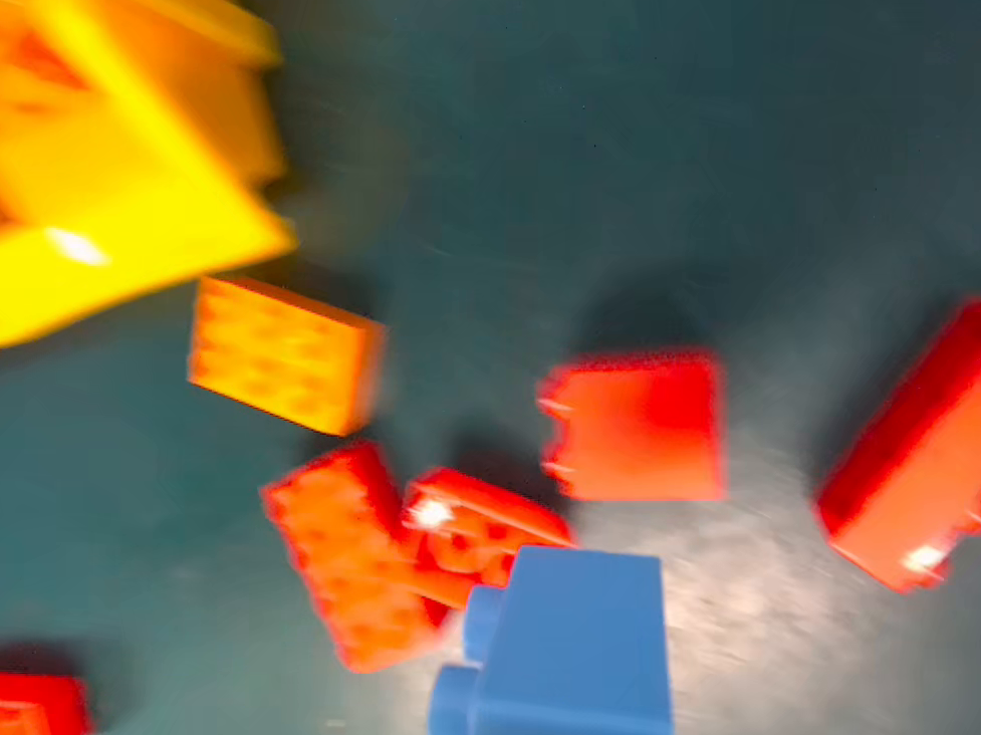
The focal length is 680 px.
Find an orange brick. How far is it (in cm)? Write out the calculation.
Position in the image: (281, 351)
Opposite edges: (263, 409), (302, 298)
Apparent size = sqrt((302 - 263)^2 + (409 - 298)^2) = 118 px
Real size ≈ 3.4 cm
Depth = focal length * real size / apparent size = 680 * 3.4 / 118 = 19.6 cm
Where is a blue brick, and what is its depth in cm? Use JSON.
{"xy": [555, 720], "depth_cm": 6.3}
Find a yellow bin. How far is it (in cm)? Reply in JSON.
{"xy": [100, 189], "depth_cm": 17.3}
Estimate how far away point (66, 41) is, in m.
0.137
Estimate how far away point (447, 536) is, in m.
0.200
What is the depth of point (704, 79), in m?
0.173
